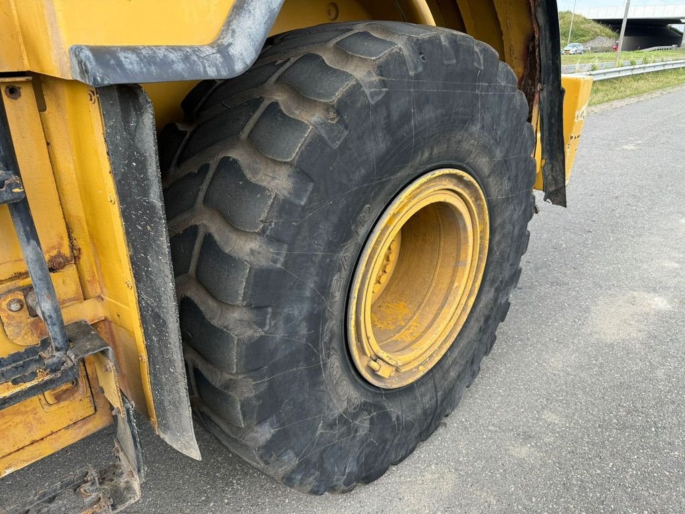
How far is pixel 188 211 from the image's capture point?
1351 millimetres

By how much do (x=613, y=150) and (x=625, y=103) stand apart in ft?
15.4

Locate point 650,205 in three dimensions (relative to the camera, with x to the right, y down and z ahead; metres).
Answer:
(2.83, -0.48, 4.81)

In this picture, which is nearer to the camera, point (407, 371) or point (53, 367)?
point (53, 367)

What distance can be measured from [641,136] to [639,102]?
3835 millimetres

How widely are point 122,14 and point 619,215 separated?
4601mm

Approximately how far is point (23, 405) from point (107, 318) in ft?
0.99

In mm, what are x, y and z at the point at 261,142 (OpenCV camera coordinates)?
(-197, -279, 1281)

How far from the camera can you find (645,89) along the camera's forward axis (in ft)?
40.2

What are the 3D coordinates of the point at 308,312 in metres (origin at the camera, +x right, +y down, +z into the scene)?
(-0.09, 0.15, 1.44)

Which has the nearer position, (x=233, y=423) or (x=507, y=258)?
(x=233, y=423)

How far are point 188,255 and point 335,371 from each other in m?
0.60

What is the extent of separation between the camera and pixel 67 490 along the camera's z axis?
1418 mm

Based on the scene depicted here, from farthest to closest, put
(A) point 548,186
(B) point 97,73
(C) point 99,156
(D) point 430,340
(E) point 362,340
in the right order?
(A) point 548,186, (D) point 430,340, (E) point 362,340, (C) point 99,156, (B) point 97,73

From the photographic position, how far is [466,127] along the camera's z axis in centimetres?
177

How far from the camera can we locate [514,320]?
311cm

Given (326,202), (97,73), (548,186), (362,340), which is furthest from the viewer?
(548,186)

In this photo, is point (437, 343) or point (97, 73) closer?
point (97, 73)

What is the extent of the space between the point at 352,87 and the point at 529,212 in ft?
4.39

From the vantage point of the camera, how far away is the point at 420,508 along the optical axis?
1.93m

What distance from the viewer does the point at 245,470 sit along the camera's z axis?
2.05 metres

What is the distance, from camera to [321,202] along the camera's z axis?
135 centimetres

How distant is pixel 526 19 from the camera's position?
2418mm
